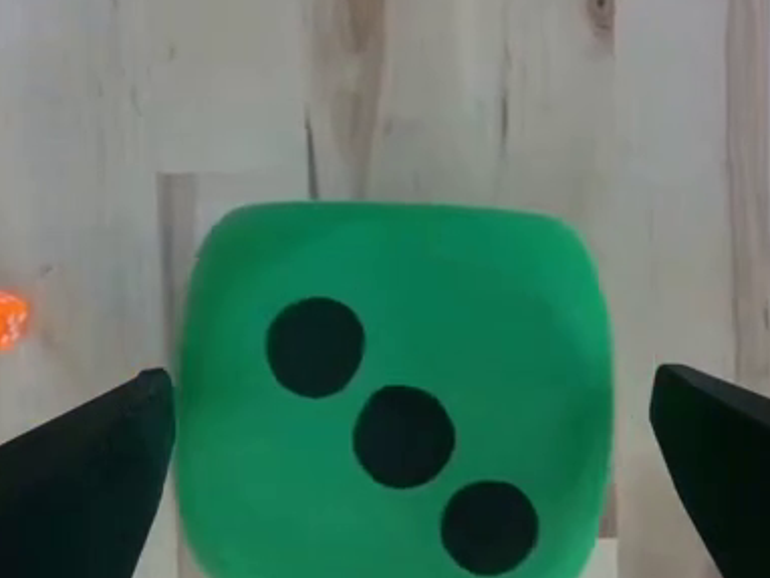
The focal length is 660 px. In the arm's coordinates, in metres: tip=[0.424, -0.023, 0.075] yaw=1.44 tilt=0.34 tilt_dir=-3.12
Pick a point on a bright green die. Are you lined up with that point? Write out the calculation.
Bright green die: pixel (394, 419)
Going straight down, the gripper lands at: (433, 405)
Offset right in the picture ≈ -0.006 m
Offset up in the picture ≈ -0.003 m
Picture right, in the arm's axes = (cos(yaw), sin(yaw)) = (cos(1.44), sin(1.44)) = (0.130, 0.991)
Picture up, in the arm's axes = (-sin(yaw), cos(yaw)) = (-0.991, 0.130)
Move = offset right × picture right + offset up × picture up = -0.006 × (0.130, 0.991) + (-0.003) × (-0.991, 0.130) = (0.002, -0.006) m
Goal = tip + move = (0.424, -0.023) + (0.002, -0.006) = (0.426, -0.029) m
Distance to move = √(0.002² + (-0.006)²) = 0.006 m
Lined up (within 0.02 m)? 0.006 < 0.02, so yes
